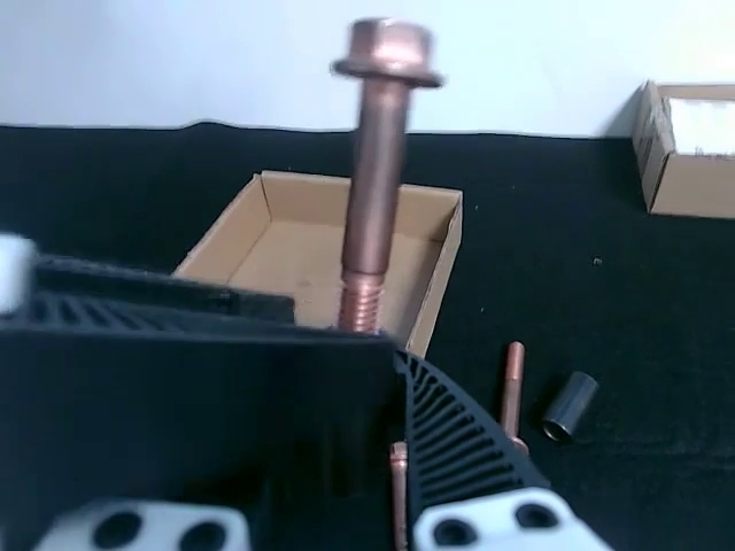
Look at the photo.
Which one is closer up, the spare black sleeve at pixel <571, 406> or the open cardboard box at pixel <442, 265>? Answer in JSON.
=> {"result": "spare black sleeve"}
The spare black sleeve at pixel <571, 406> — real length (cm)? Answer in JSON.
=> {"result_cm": 3.9}
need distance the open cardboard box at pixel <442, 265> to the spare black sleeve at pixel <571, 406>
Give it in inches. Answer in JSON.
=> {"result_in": 4.5}
